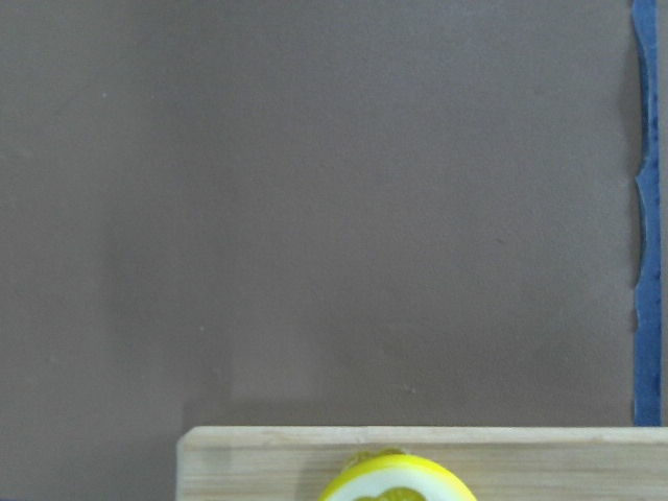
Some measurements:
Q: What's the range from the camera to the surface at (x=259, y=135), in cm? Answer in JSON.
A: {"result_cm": 19.7}
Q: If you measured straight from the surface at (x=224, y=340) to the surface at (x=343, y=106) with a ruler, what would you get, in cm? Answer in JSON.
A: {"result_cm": 10.5}
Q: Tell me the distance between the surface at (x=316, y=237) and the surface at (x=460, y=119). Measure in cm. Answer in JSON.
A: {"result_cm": 7.5}
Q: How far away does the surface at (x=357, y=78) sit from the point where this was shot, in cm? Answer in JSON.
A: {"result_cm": 19.8}
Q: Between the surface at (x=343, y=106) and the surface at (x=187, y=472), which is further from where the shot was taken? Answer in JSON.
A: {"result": "surface at (x=343, y=106)"}
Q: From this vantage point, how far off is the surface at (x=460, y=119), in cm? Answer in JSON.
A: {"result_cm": 19.4}
